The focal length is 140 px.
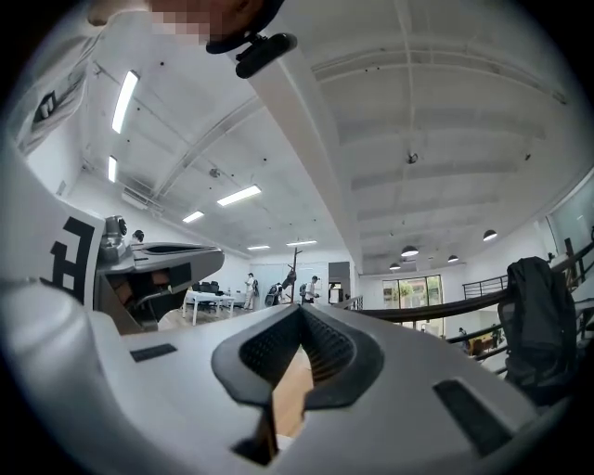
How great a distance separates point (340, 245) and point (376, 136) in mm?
4196

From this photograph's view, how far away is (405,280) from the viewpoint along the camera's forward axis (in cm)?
530.9

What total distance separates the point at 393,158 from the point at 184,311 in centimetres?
601.8

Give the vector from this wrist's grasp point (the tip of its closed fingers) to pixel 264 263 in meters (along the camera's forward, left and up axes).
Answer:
(6.197, 1.618, -1.209)

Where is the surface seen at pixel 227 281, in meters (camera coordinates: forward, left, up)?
(5.620, 3.185, -2.021)

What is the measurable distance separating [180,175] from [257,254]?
4.666 meters

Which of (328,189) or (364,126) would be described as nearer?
(328,189)

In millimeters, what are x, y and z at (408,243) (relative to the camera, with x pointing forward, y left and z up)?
(5382, -4880, -349)

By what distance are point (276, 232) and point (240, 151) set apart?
383.2 cm

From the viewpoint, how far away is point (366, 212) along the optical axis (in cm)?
412.5

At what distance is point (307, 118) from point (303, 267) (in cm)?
538.1

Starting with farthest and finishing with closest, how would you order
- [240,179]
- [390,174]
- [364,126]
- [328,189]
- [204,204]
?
[204,204] → [240,179] → [390,174] → [364,126] → [328,189]

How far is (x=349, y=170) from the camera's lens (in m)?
2.802

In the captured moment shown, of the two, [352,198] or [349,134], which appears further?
[352,198]

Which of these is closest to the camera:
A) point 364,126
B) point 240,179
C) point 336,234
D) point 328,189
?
point 328,189

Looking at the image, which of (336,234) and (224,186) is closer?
(224,186)

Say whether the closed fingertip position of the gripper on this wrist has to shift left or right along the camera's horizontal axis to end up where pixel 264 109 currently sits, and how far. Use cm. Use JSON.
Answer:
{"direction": "left", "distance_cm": 50.9}

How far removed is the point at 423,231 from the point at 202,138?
7.200 m

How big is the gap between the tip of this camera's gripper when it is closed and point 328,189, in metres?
1.433

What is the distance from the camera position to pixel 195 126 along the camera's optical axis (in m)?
1.676

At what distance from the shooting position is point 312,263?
5.674 metres

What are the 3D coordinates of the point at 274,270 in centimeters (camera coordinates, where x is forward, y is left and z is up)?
(600.4, 113.8, -152.7)

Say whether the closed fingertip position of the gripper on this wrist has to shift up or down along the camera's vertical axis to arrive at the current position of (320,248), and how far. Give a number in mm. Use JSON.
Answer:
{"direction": "down", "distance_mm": 467}

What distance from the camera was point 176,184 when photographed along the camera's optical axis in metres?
3.206

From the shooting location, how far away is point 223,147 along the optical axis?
233.8cm

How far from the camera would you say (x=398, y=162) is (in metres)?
2.391

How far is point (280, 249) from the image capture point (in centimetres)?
632.3
